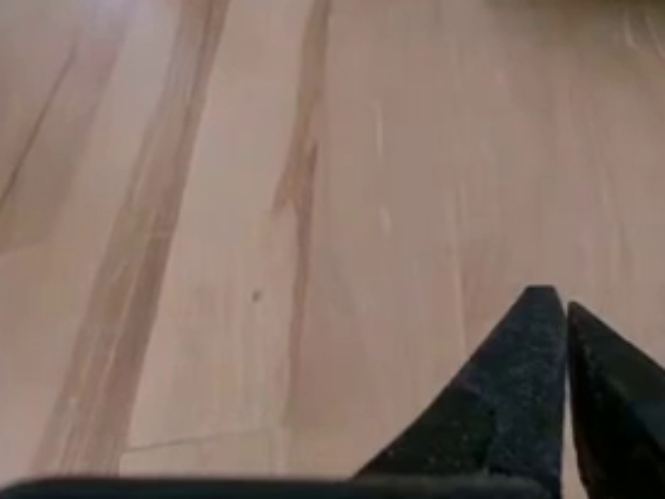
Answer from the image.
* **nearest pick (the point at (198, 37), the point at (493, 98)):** The point at (493, 98).
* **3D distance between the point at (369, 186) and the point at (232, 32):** 117mm.
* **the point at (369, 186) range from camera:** 252mm.
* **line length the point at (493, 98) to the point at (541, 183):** 44mm.
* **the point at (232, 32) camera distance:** 330mm.
